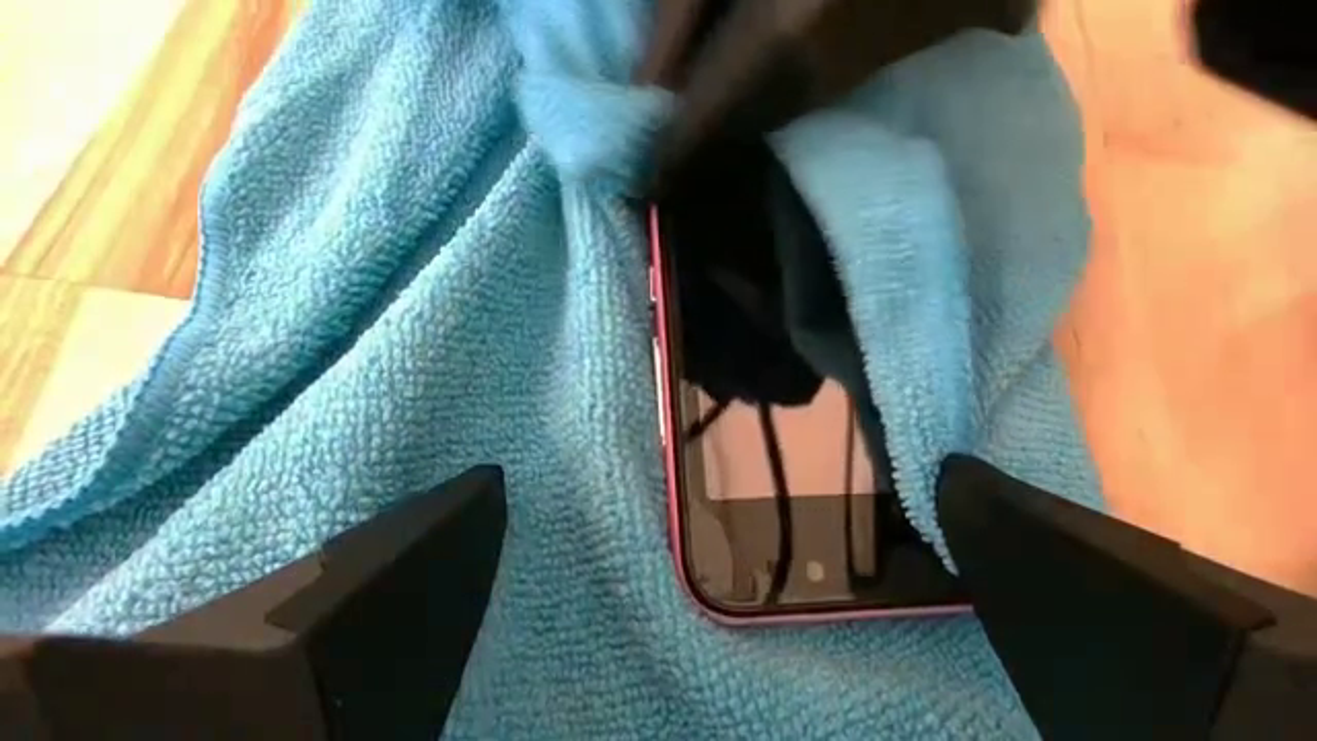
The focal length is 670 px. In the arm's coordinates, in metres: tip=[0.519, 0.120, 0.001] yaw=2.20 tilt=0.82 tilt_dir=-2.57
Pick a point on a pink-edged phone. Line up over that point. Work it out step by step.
Pink-edged phone: at (793, 474)
Where the gripper would land: (722, 501)
Error right in the image ≈ 0.013 m
Error up in the image ≈ 0.004 m
Image right, in the arm's axes = (cos(yaw), sin(yaw)) = (cos(2.20), sin(2.20)) = (-0.589, 0.808)
Image up, in the arm's axes = (-sin(yaw), cos(yaw)) = (-0.808, -0.589)
Move = error right · image right + error up · image up = 0.013 · (-0.589, 0.808) + 0.004 · (-0.808, -0.589) = (-0.011, 0.008) m
New position = tip + move = (0.519, 0.120) + (-0.011, 0.008) = (0.508, 0.128) m
Length of the move = √((-0.011)² + 0.008²) = 0.014 m
Already lined up (within 0.02 m)? 0.014 < 0.02, so yes
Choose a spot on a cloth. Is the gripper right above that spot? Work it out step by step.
Cloth: at (371, 353)
Where the gripper would land: (722, 501)
Error right in the image ≈ -0.061 m
Error up in the image ≈ 0.023 m
Image right, in the arm's axes = (cos(yaw), sin(yaw)) = (cos(2.20), sin(2.20)) = (-0.589, 0.808)
Image up, in the arm's axes = (-sin(yaw), cos(yaw)) = (-0.808, -0.589)
Move = error right · image right + error up · image up = -0.061 · (-0.589, 0.808) + 0.023 · (-0.808, -0.589) = (0.017, -0.063) m
New position = tip + move = (0.519, 0.120) + (0.017, -0.063) = (0.536, 0.057) m
Length of the move = √(0.017² + (-0.063)²) = 0.065 m
Lined up (within 0.02 m)? 0.065 ≥ 0.02, so no
